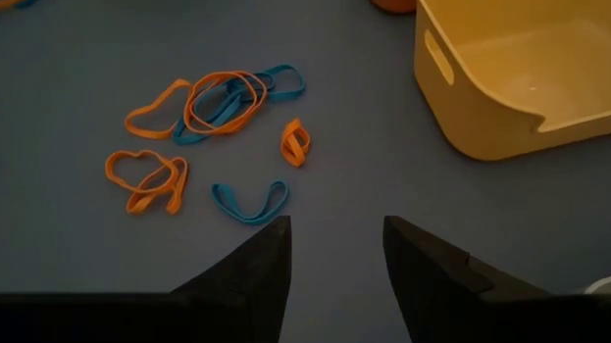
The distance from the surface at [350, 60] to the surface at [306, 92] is 5.5cm.
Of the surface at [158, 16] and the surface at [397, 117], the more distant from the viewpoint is the surface at [158, 16].
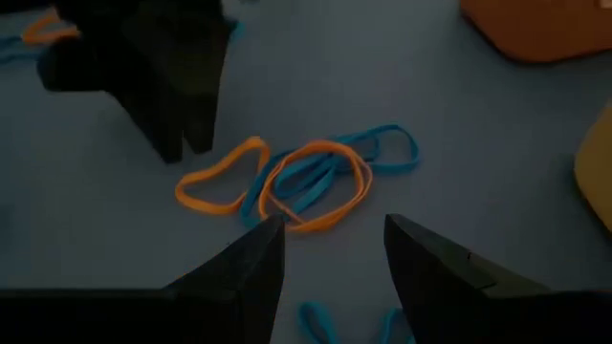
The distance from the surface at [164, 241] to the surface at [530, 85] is 28.0cm.
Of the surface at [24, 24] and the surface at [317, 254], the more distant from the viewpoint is the surface at [24, 24].
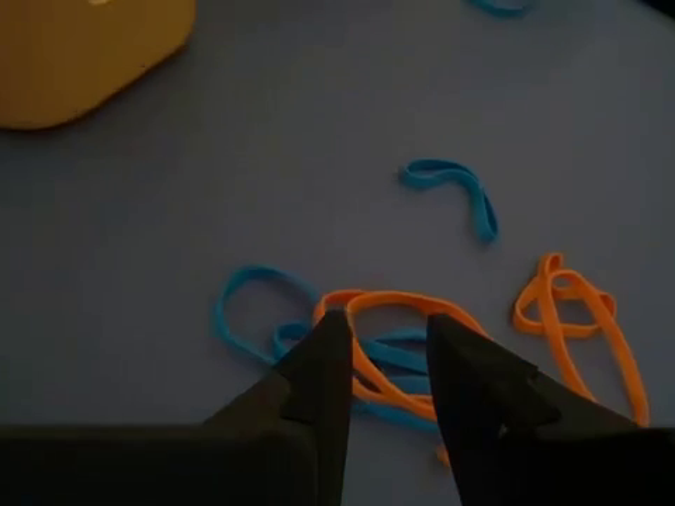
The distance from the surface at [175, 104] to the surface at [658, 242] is 27.2cm.
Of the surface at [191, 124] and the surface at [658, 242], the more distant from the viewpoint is the surface at [658, 242].
